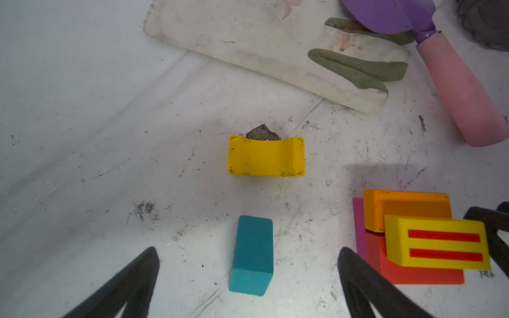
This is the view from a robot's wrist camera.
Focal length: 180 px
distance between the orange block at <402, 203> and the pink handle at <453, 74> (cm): 11.6
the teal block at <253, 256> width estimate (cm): 2.9
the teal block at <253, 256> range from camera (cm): 13.3
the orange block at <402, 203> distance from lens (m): 0.132
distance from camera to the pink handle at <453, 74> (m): 0.151
